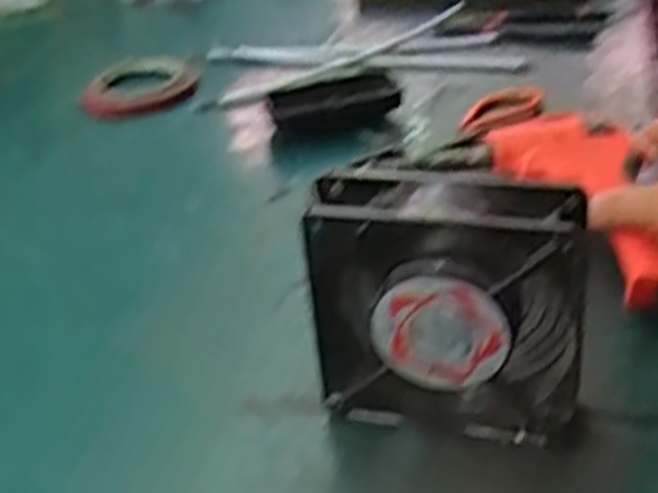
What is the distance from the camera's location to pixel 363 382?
454 millimetres

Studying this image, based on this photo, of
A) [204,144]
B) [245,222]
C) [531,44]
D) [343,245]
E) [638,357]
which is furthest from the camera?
[531,44]

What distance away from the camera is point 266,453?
452 millimetres

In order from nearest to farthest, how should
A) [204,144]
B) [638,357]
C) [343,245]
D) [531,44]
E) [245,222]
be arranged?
[343,245] → [638,357] → [245,222] → [204,144] → [531,44]

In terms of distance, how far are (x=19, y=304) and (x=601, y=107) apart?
495mm

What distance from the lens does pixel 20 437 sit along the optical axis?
1.593ft

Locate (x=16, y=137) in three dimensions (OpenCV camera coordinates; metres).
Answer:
(-0.270, -0.094, 0.799)

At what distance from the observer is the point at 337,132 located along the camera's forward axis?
726mm

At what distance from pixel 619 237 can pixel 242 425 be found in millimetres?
236

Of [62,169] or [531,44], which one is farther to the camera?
[531,44]

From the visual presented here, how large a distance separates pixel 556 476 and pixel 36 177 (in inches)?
18.68

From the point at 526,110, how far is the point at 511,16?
0.166 metres

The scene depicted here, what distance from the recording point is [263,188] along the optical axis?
2.296 ft

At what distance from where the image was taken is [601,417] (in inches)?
17.05

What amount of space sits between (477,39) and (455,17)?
3.4cm

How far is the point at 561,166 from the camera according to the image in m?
0.607

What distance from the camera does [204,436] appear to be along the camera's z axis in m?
0.472

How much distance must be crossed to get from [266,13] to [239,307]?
0.866 m

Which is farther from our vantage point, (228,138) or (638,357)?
(228,138)

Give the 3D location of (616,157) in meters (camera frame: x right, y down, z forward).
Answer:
(0.185, -0.057, 0.604)

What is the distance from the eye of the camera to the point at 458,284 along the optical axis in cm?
40.7

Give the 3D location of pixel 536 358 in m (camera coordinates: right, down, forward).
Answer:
(0.104, 0.056, 0.470)

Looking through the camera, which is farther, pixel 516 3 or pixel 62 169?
pixel 516 3
